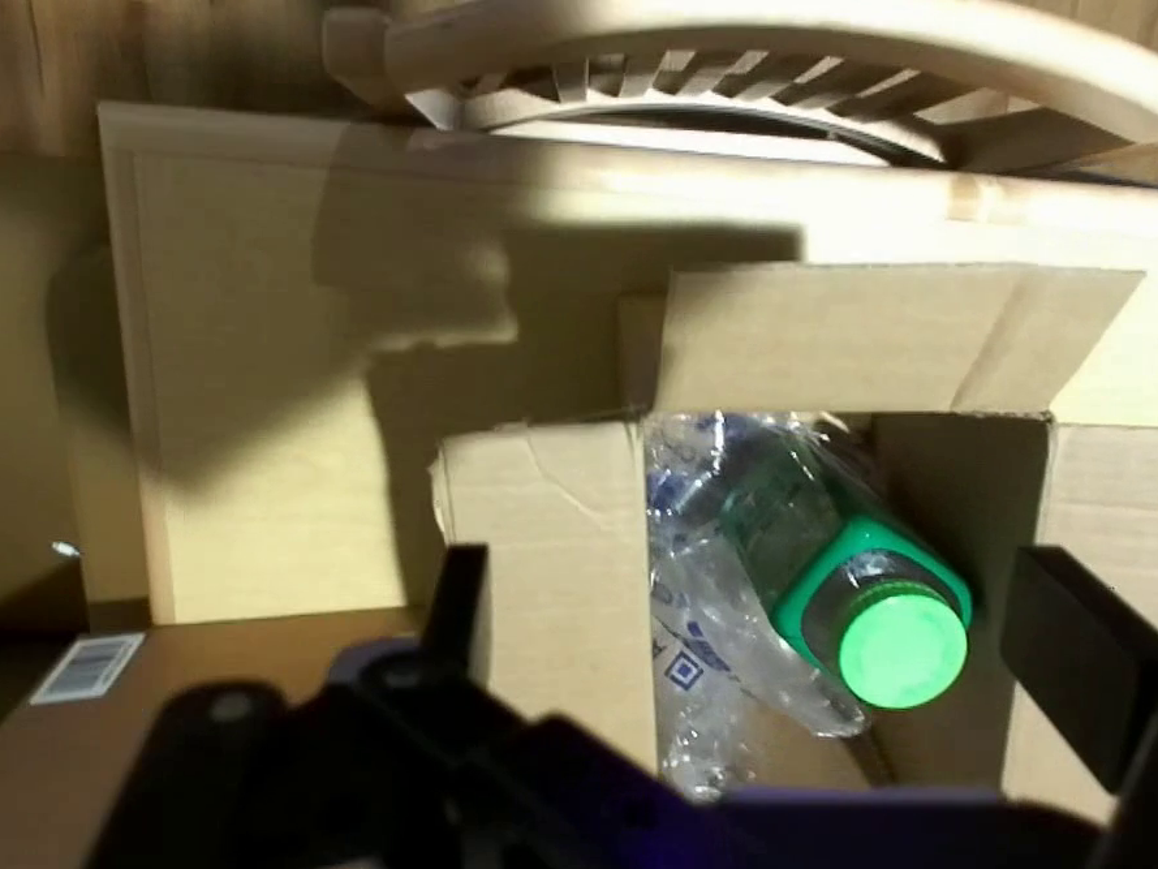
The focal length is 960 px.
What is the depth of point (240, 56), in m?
1.320
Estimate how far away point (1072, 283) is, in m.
0.321
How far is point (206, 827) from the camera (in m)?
0.089
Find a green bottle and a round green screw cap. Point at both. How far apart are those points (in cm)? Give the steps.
Green bottle: at (862, 594), depth ≈ 43.4 cm
Round green screw cap: at (903, 649), depth ≈ 43.2 cm
Difference across the image ≈ 3.0 cm
Depth difference = 43.4 - 43.2 = 0.2 cm
Total distance = sqrt(difference across the image^2 + depth difference^2) = sqrt(3.0^2 + 0.2^2) = 3.0 cm
